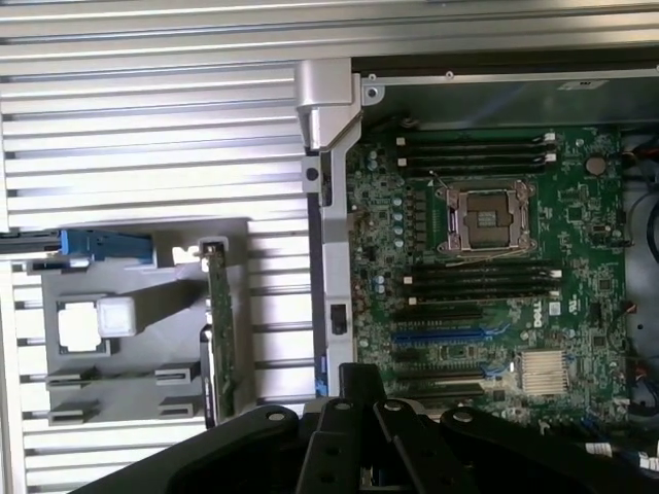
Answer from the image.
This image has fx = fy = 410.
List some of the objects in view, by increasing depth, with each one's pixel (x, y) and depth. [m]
silver metal computer case: [336, 98], 0.259 m
green computer motherboard: [487, 267], 0.408 m

